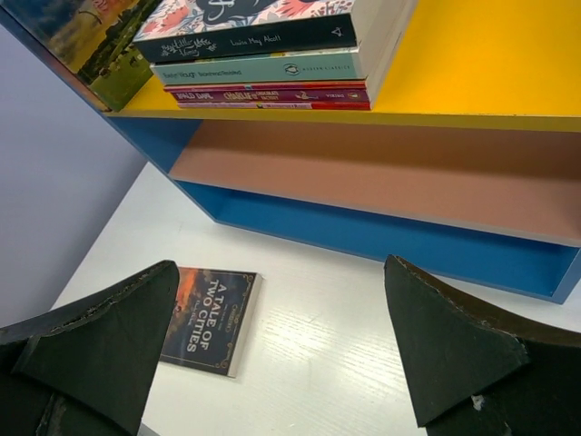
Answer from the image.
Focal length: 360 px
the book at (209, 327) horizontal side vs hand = left
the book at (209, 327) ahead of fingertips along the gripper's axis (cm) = 12.8
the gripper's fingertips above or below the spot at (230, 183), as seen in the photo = below
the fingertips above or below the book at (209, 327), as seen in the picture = above
